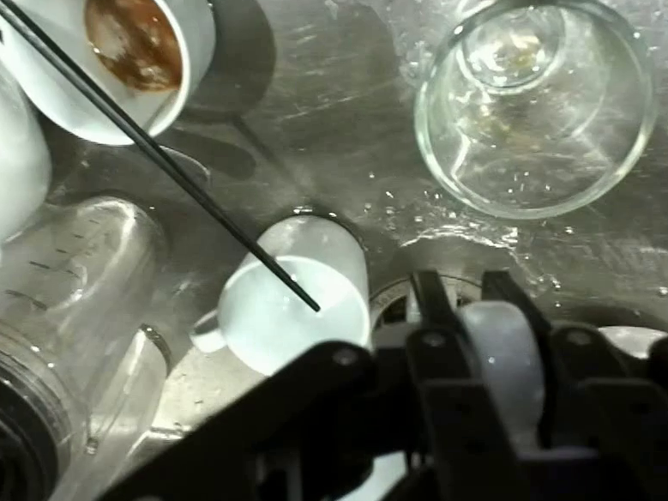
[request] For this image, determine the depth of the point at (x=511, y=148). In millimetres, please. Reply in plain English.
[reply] The distance from the camera to the point at (x=511, y=148) is 273 mm.
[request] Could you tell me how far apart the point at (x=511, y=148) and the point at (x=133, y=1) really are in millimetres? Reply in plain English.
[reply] Measured point to point, the point at (x=511, y=148) and the point at (x=133, y=1) are 212 mm apart.
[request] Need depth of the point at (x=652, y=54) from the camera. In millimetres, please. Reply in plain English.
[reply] The depth of the point at (x=652, y=54) is 320 mm.
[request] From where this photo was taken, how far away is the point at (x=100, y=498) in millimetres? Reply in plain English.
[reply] From the lens, the point at (x=100, y=498) is about 88 mm away.
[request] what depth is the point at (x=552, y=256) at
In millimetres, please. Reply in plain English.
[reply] The point at (x=552, y=256) is at a depth of 394 mm.
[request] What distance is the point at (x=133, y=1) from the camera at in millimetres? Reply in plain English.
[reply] As far as I can tell, the point at (x=133, y=1) is 336 mm from the camera.
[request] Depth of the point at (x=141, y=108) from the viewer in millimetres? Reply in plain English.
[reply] Measured from the camera, the point at (x=141, y=108) is 348 mm away.
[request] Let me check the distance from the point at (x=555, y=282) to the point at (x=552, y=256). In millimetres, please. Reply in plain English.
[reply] Straight-line distance, the point at (x=555, y=282) to the point at (x=552, y=256): 21 mm.
